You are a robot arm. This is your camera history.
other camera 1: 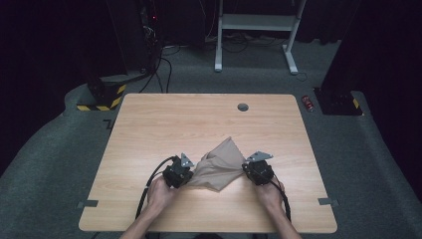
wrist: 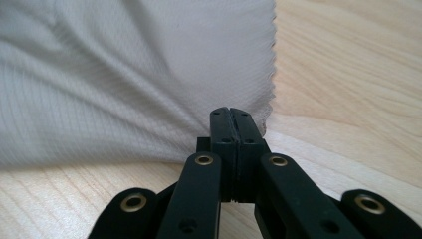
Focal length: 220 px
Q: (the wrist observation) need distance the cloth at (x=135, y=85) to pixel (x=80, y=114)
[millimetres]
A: My estimate is 28 millimeters.
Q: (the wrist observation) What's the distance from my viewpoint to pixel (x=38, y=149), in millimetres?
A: That's 93 millimeters.
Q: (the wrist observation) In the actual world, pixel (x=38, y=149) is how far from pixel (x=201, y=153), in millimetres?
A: Around 74 millimeters, point to point.
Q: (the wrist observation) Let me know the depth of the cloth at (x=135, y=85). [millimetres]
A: It's 107 millimeters away.
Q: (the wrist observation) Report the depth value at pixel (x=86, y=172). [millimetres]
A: 104 millimeters or so.
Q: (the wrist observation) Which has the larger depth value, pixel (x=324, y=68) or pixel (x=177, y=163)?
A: Pixel (x=324, y=68) is further.
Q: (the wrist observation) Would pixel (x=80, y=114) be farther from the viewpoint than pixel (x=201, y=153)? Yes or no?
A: Yes
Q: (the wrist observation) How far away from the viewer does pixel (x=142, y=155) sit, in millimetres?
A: It's about 96 millimeters away.
